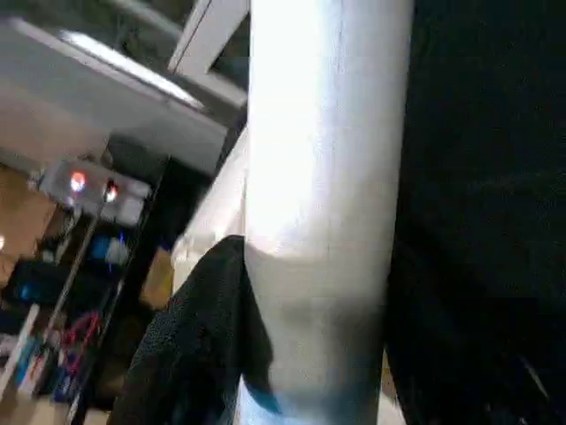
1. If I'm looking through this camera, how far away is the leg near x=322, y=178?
0.073 meters
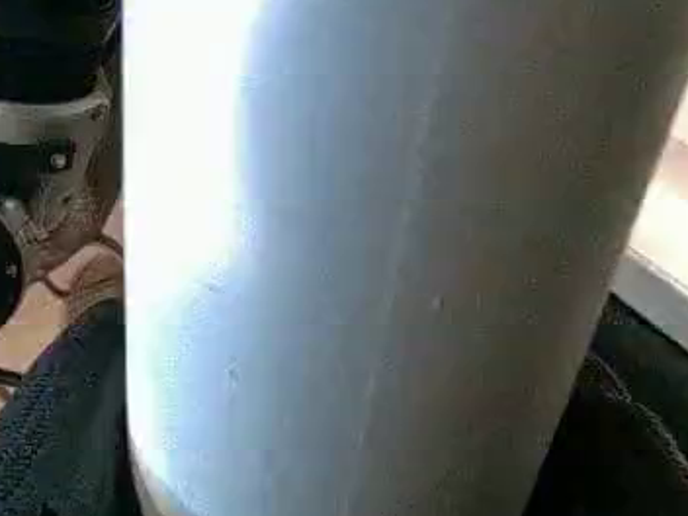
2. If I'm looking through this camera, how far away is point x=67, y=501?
0.059 meters
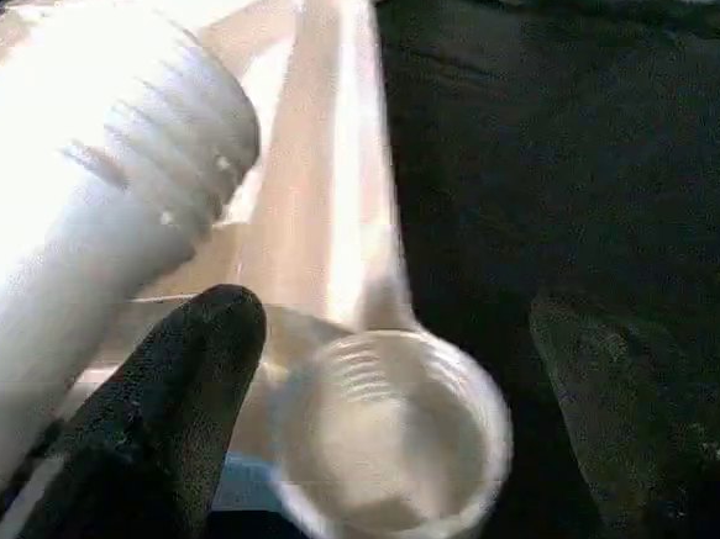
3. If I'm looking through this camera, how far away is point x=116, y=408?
0.062 meters
